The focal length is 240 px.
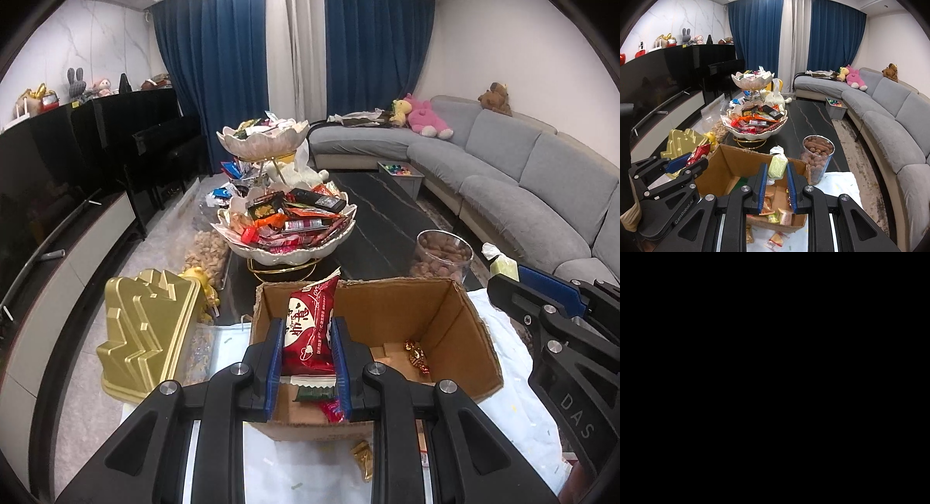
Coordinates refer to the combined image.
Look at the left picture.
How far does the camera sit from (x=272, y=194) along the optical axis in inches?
20.85

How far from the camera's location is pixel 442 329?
0.274m

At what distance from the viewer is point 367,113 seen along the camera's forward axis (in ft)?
6.078

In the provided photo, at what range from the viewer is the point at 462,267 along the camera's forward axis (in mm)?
290

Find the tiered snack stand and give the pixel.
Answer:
(293,248)

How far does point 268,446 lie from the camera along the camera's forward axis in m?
0.241

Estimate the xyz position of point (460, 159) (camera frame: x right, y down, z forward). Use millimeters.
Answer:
(1001, -686, 1216)

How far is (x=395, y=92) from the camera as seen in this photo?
6.443ft

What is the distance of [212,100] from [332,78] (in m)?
1.233

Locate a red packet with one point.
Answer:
(310, 322)

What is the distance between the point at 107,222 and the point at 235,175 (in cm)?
95.5

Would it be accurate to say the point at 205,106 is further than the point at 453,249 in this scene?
Yes

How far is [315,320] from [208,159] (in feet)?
8.569

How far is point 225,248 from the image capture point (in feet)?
1.789

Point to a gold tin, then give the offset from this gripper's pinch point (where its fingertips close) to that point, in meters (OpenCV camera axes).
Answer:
(151, 330), offset (-0.182, 0.043, 0.098)

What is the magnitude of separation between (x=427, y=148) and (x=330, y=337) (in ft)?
5.680

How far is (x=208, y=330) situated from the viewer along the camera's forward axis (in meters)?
0.349

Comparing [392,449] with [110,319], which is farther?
[110,319]

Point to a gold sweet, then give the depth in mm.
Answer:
[362,461], 213 mm

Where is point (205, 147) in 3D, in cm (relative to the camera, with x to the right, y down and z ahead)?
(-105.1, -120.0, 210.7)

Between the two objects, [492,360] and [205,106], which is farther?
[205,106]

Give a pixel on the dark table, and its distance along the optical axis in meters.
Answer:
(387, 216), 0.662 meters

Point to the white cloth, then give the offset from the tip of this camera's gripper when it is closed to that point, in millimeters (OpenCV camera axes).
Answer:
(503, 349), offset (360, 122, 173)
